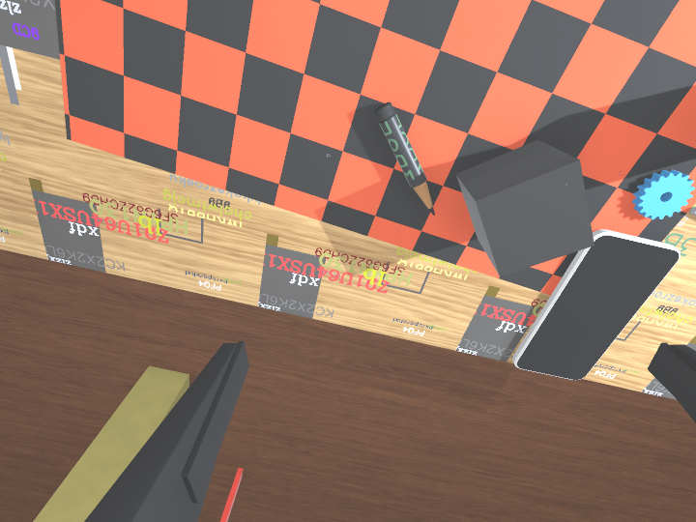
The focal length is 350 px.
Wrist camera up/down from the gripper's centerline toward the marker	Up.
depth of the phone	0.294 metres.
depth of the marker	0.239 metres.
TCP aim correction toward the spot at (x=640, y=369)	Right by 0.251 metres and down by 0.184 metres.
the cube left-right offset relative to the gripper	Right by 0.077 metres.
